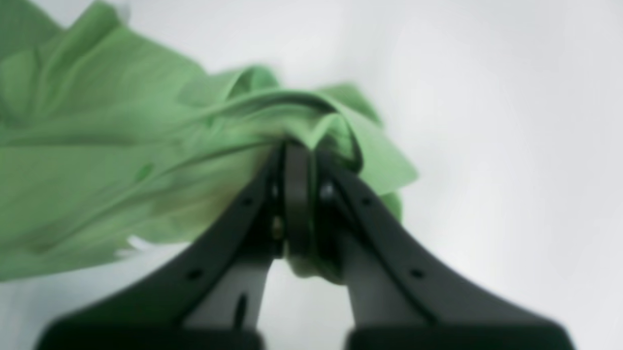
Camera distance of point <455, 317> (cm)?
4.8 centimetres

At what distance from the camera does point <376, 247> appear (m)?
0.066 metres

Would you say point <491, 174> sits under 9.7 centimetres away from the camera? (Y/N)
N

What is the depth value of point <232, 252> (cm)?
6.4 centimetres

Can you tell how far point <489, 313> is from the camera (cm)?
4.9 centimetres

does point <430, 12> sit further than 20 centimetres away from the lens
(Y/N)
Y

